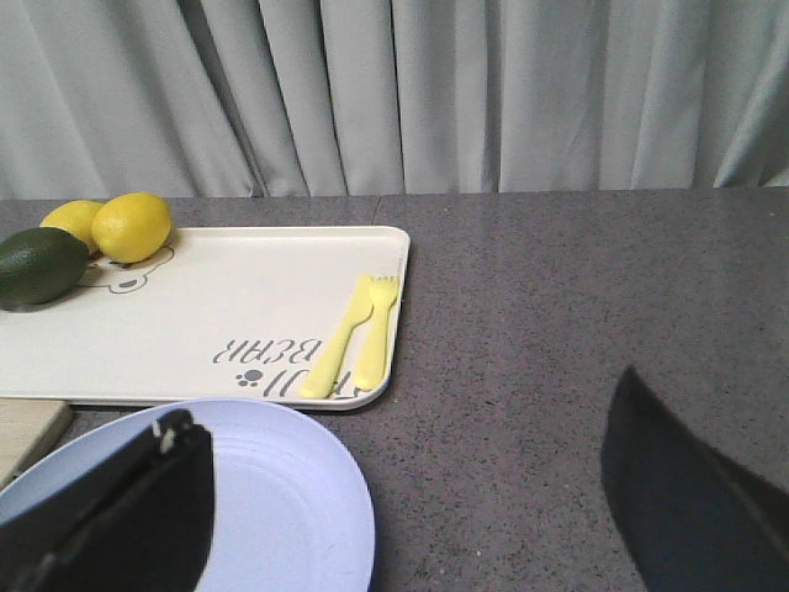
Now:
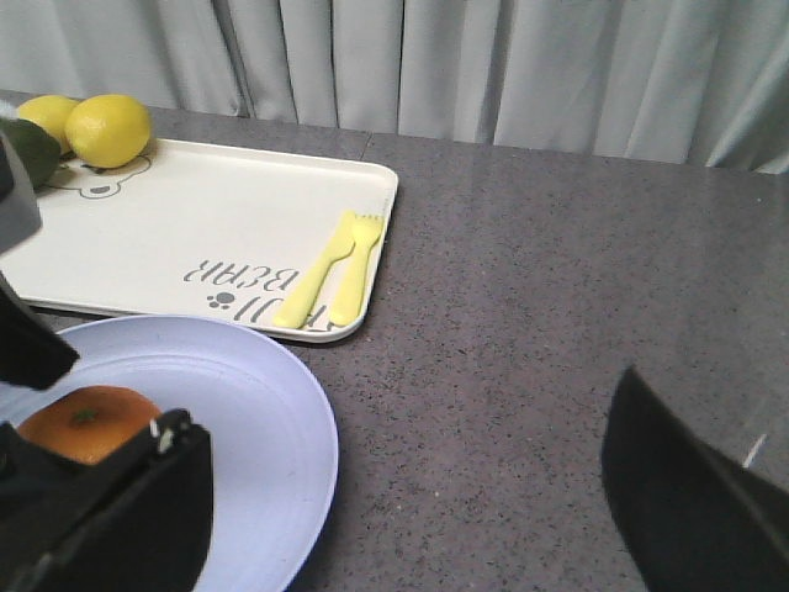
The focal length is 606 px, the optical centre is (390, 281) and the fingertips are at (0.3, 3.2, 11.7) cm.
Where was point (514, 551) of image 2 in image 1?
out of view
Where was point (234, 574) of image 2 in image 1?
out of view
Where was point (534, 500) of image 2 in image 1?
[578, 549]
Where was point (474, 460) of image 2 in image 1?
[512, 514]
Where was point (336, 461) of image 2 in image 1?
[373, 528]
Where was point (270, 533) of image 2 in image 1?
out of view
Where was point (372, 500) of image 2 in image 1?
[414, 566]
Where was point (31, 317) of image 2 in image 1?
[71, 416]
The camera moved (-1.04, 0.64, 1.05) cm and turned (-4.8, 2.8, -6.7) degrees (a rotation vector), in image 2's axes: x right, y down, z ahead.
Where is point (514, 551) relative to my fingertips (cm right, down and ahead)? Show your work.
In image 1: out of view, so can't triangulate
Estimated depth ≈ 30.9 cm
Right of the camera ≈ 6.3 cm
Down from the camera ≈ 13.6 cm
Offset = (right, down, depth) - fingertips = (6.3, 13.6, 30.9) - (0.3, 3.2, 11.7) = (6.0, 10.4, 19.2) cm
Would closing now pinch that exact spot? no
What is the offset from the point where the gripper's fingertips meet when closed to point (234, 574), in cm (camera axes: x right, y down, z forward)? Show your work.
In image 1: out of view, so can't triangulate
Estimated depth ≈ 28.7 cm
Right of the camera ≈ -7.3 cm
Down from the camera ≈ 13.7 cm
Offset = (right, down, depth) - fingertips = (-7.3, 13.7, 28.7) - (0.3, 3.2, 11.7) = (-7.6, 10.5, 17.0) cm
Would closing now pinch that exact spot? no
